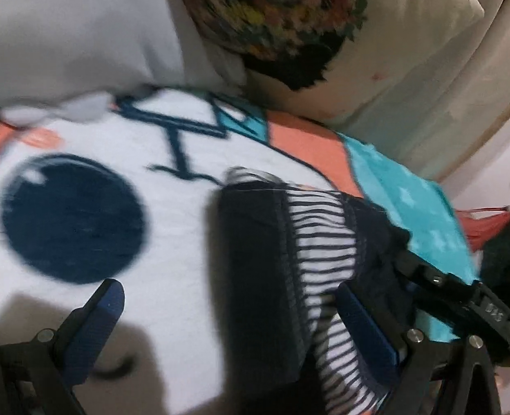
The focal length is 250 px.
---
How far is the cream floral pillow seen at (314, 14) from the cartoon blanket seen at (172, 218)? Around 20.4cm.
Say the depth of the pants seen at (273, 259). Close to 12.2cm.
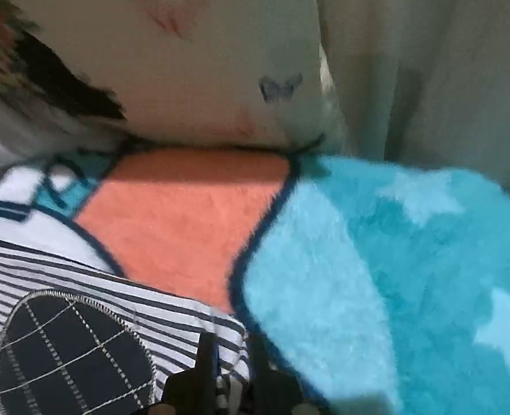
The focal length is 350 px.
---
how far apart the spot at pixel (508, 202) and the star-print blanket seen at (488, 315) 9.6cm
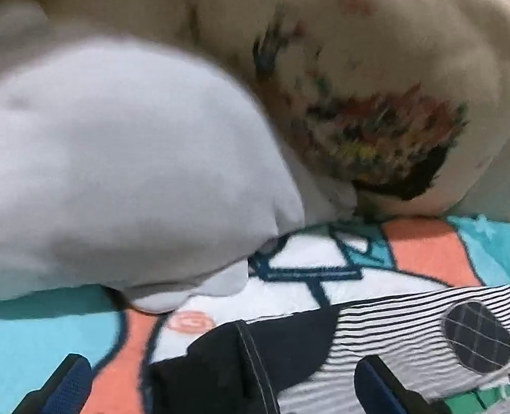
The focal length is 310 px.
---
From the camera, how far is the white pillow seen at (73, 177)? 15.4cm.
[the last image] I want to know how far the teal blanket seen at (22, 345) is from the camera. 17.3cm from the camera.
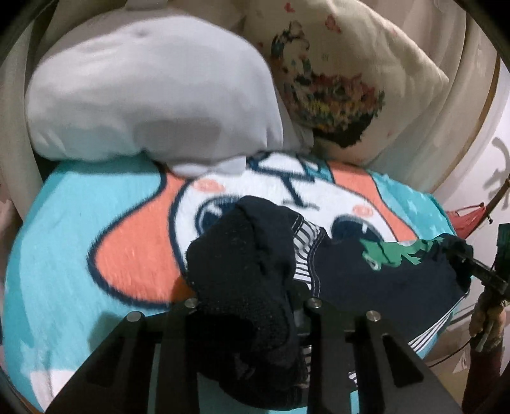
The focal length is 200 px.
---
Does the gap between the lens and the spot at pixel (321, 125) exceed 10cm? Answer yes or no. yes
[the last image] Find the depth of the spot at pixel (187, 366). Roughly 4.5cm.
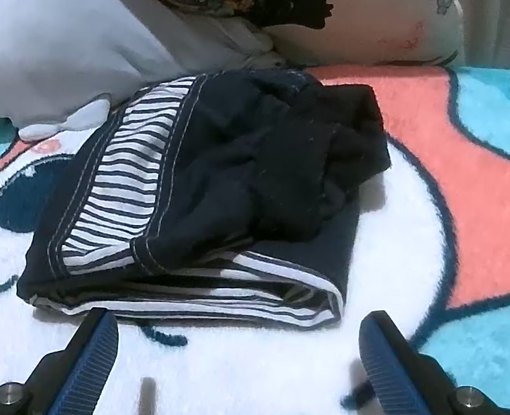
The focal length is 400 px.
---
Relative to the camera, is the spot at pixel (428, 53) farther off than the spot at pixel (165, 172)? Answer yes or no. yes
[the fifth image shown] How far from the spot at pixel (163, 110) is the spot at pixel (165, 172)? That's roughly 3.8cm.
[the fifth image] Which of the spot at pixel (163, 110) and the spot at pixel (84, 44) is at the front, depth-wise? The spot at pixel (163, 110) is nearer the lens.
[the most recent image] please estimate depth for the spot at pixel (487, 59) It's roughly 33.3cm from the lens.
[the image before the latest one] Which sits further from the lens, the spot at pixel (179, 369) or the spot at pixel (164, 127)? It would be the spot at pixel (164, 127).
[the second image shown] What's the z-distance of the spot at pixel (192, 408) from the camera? The spot at pixel (192, 408) sits about 6.9cm away.
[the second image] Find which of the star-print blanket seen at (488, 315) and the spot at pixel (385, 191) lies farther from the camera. Looks like the spot at pixel (385, 191).
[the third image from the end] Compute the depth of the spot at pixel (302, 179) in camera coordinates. Its depth is about 27.7cm.
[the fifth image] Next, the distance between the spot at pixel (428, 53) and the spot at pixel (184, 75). I get 22.7cm.
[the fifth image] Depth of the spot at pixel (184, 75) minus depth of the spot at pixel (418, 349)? The spot at pixel (184, 75) sits 20.8cm further back.
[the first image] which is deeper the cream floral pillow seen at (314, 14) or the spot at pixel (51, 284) The cream floral pillow seen at (314, 14) is farther.
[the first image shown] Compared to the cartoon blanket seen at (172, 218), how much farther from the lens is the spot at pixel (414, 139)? 31.2cm, approximately.
